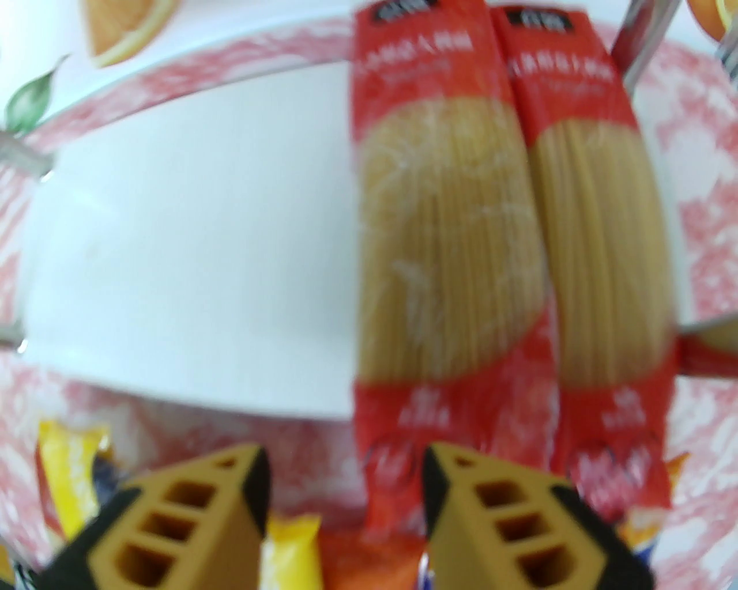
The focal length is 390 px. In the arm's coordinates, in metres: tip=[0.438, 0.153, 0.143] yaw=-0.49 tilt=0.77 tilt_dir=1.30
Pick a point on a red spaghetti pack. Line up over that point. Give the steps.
Red spaghetti pack: at (436, 133)
Where the gripper would land: (376, 445)
Offset right in the picture ≈ 0.031 m
Offset up in the picture ≈ 0.115 m
Picture right, in the arm's axes = (cos(yaw), sin(yaw)) = (cos(-0.49), sin(-0.49)) = (0.882, -0.471)
Picture up, in the arm's axes = (-sin(yaw), cos(yaw)) = (0.471, 0.882)
Move = offset right · picture right + offset up · picture up = 0.031 · (0.882, -0.471) + 0.115 · (0.471, 0.882) = (0.082, 0.087) m
Target = tip + move = (0.438, 0.153) + (0.082, 0.087) = (0.520, 0.240) m
Distance to move = √(0.082² + 0.087²) = 0.120 m
Already lined up (within 0.02 m)? 0.120 ≥ 0.02, so no
